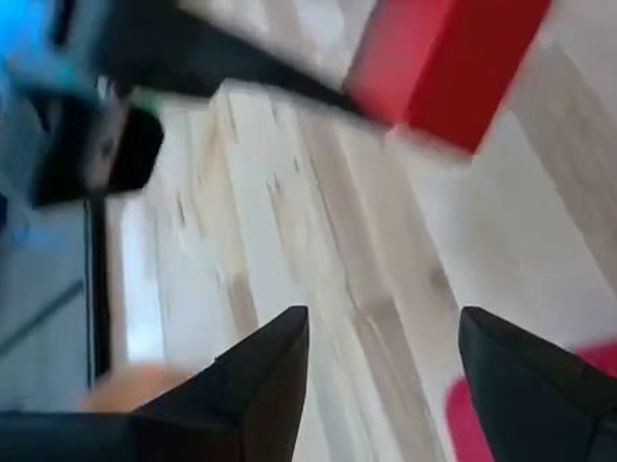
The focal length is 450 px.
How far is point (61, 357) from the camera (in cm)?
224.9
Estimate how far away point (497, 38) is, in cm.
11.1
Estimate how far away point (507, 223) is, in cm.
29.4
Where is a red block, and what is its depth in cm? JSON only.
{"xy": [444, 47], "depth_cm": 10.8}
